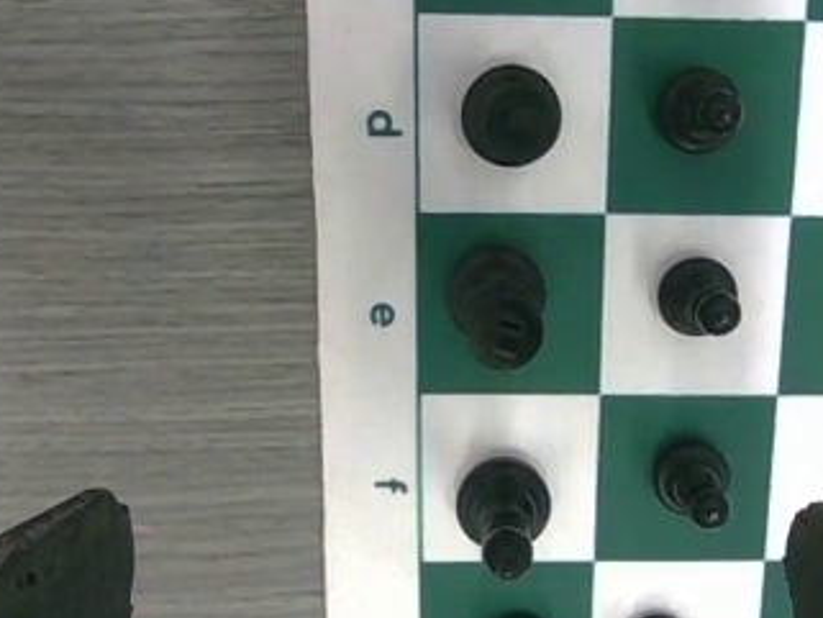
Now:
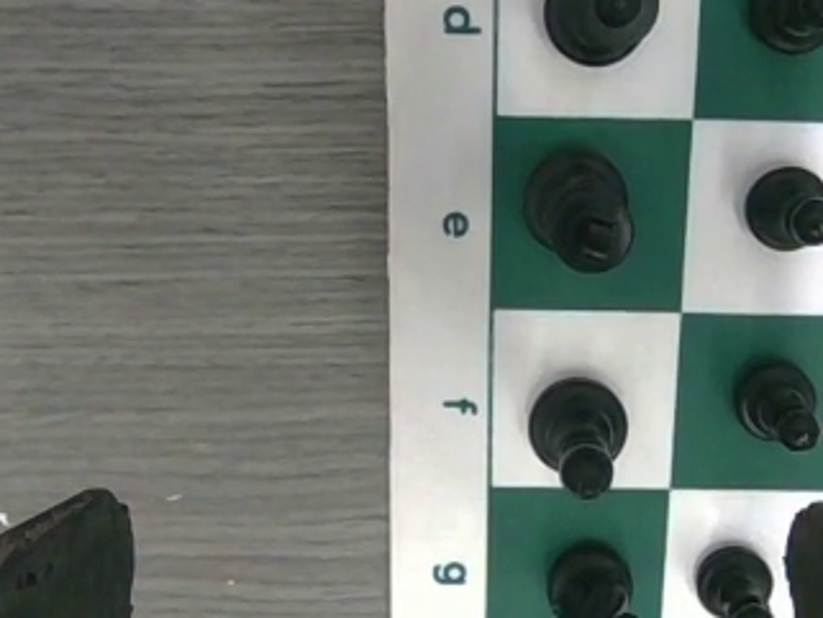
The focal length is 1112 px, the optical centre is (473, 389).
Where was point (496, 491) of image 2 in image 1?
[427, 565]
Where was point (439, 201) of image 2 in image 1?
[367, 292]
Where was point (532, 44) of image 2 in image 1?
[451, 146]
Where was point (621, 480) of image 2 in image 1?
[547, 555]
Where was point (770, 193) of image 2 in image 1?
[680, 283]
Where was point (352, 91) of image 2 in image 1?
[281, 189]
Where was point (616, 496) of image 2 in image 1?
[542, 569]
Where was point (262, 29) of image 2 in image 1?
[194, 133]
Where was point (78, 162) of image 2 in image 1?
[18, 259]
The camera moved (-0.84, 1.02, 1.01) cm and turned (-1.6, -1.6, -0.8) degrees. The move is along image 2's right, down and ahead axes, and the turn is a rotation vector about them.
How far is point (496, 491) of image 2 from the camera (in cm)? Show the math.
Match in image 1: (427, 565)
Lens distortion: small
Corrected for the turn = (427, 565) rotated by (1.6, 1.6, 0.8) degrees = (456, 533)
Parallax in y = 533 − 491 = 42 px
Pixels from centre = 533 − 389 = 144 px
Depth = (focal length × move down − pixels from centre × move ahead) / parallax = (1112 × 1.02 − 144 × 1.01) / 42 = (1134.24 − 145.44) / 42 = 988.8 / 42 = 23.5 cm
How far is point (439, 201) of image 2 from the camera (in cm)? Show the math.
Match in image 1: (367, 292)
Lens distortion: small
Corrected for the turn = (367, 292) rotated by (1.6, 1.6, 0.8) degrees = (400, 260)
Parallax in y = 260 − 201 = 59 px
Pixels from centre = 260 − 389 = -129 px
Depth = (focal length × move down − pixels from centre × move ahead) / parallax = (1112 × 1.02 − (-129) × 1.01) / 59 = (1134.24 − (-130.29)) / 59 = 1264.53 / 59 = 21.4 cm
